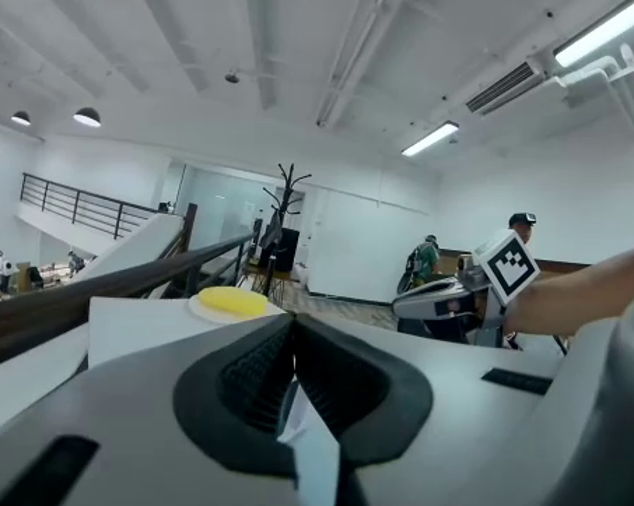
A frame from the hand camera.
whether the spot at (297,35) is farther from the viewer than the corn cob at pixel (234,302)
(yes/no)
yes
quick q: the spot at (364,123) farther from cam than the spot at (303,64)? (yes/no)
yes
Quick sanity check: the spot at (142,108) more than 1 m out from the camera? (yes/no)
yes
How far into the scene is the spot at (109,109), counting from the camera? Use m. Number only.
2.81
